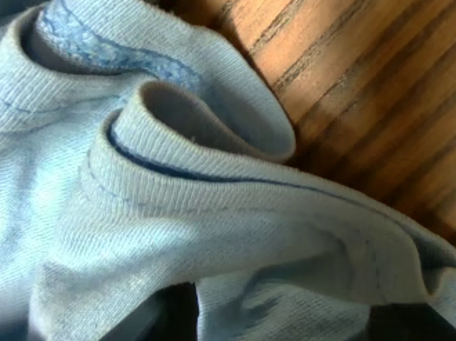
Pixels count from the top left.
Input: State the lateral offset of the fabric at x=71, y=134 with respect to the gripper tips. I need it in cm. Reply in plain English.
Output: With respect to the gripper tips, the lateral displacement of the fabric is 4.3 cm left.
Input: Along the line the hand is pointing, how far ahead of the fingertips does the fabric lie in cm? Reply in plain English.
Output: The forward offset of the fabric from the gripper's fingertips along the gripper's axis is 1.0 cm.
Input: Would the jaws have to travel up or down in the wrist-cam image to be aimed directly at the fabric? Reply in plain English.
Output: For the jaws to point directly at the fabric, the camera frame direction is up.
